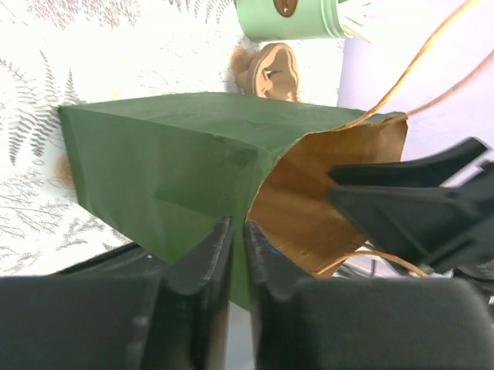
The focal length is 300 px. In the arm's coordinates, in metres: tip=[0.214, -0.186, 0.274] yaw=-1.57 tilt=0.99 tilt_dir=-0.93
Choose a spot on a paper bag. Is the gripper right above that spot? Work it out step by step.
Paper bag: at (167, 165)
Where the gripper would land: (44, 150)
Offset right in the picture: about 0.012 m
Offset up in the picture: about 0.015 m (as if seen from straight overhead; perspective puts the point's pixel below the landing spot)
Picture right, in the arm's axes = (cos(yaw), sin(yaw)) = (cos(-1.57), sin(-1.57)) = (0.001, -1.000)
Picture up, in the arm's axes = (-sin(yaw), cos(yaw)) = (1.000, 0.001)
Move = offset right * picture right + offset up * picture up = 0.012 * (0.001, -1.000) + 0.015 * (1.000, 0.001) = (0.015, -0.012) m
Goal = tip + move = (0.214, -0.186) + (0.015, -0.012) = (0.229, -0.198) m
Length of the move = sqrt(0.015^2 + (-0.012)^2) = 0.019 m
Lined up (within 0.02 m)? 0.019 < 0.02, so yes
